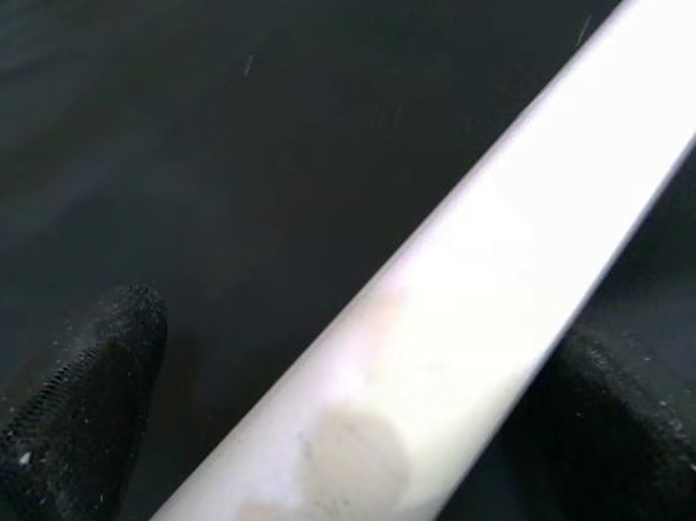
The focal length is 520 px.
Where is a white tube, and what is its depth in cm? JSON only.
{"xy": [317, 497], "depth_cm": 7.1}
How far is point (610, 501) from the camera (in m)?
0.07
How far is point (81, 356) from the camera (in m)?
0.07
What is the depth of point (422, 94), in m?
0.14
